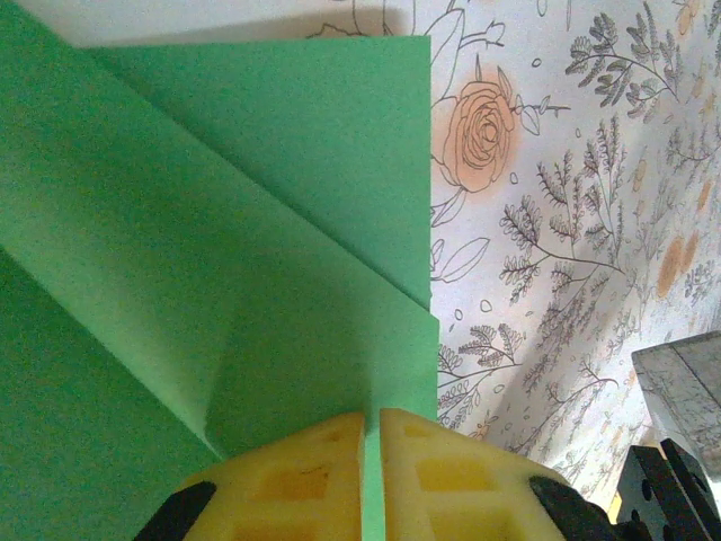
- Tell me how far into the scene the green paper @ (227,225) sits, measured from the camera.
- 63 mm
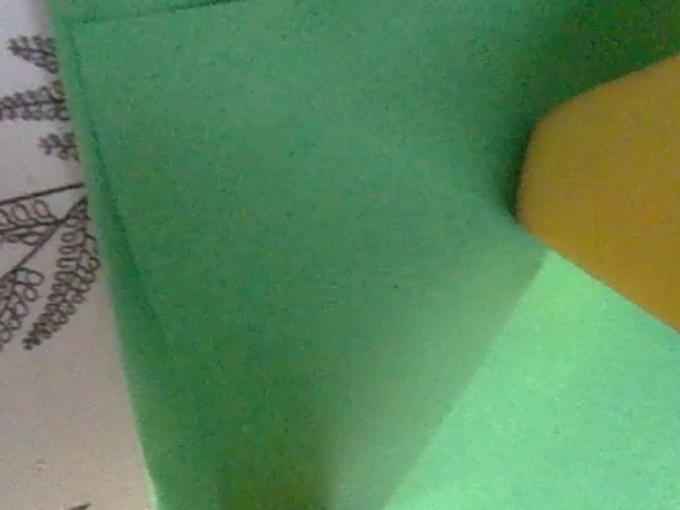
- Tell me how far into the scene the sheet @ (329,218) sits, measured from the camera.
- 86 mm
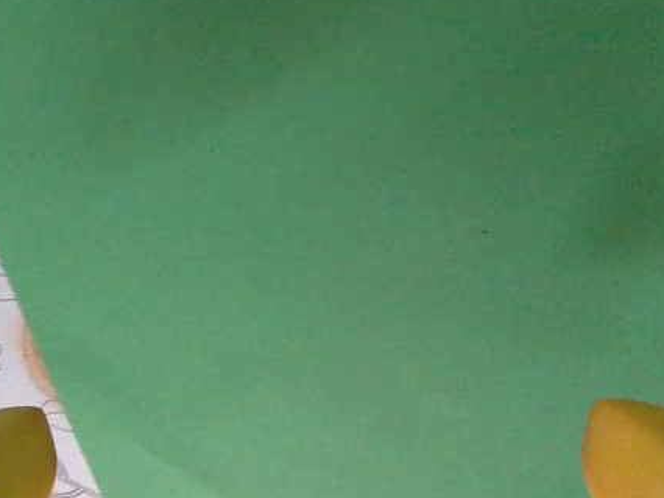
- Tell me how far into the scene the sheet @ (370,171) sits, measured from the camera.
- 122 mm
